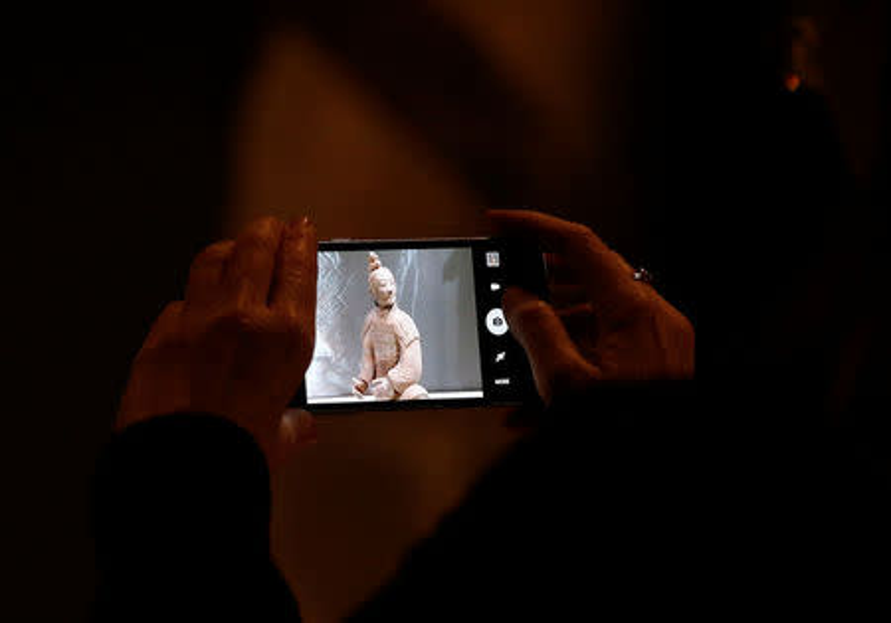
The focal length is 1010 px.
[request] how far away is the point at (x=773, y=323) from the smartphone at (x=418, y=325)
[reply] About 0.183 m.
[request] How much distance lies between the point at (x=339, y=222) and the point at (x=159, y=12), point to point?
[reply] About 0.140 m.
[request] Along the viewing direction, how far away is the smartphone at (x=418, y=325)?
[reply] About 0.438 m.
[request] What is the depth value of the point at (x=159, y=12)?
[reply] About 0.501 m.
